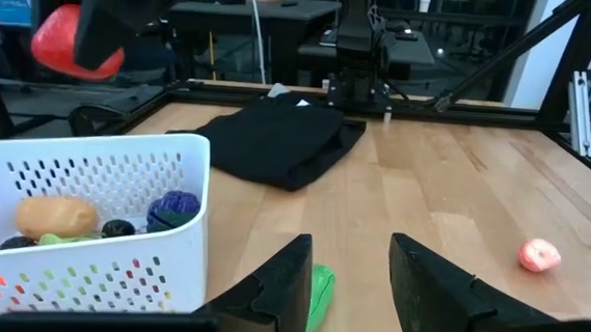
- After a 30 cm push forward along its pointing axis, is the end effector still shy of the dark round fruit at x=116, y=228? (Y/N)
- N
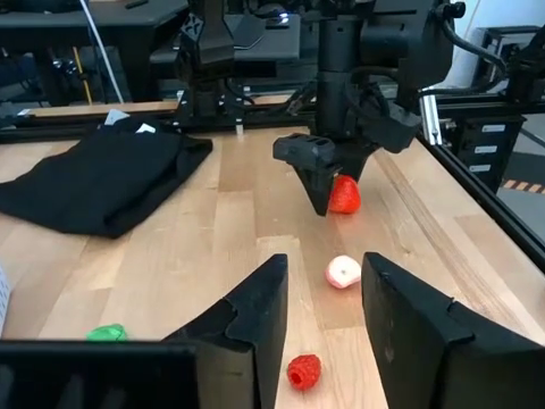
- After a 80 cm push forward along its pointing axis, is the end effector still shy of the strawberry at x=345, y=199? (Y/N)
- N
